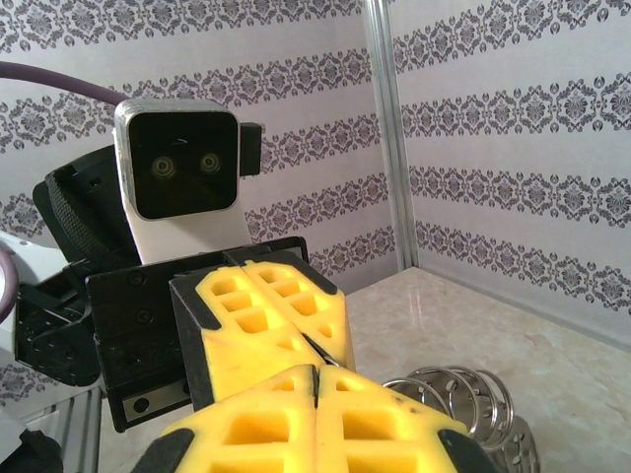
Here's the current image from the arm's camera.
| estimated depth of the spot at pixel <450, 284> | 82.2 cm |
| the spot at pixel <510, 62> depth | 60.4 cm |
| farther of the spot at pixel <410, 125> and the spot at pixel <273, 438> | the spot at pixel <410, 125> |
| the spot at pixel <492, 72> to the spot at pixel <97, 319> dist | 69.2 cm |
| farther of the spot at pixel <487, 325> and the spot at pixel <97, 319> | the spot at pixel <487, 325> |
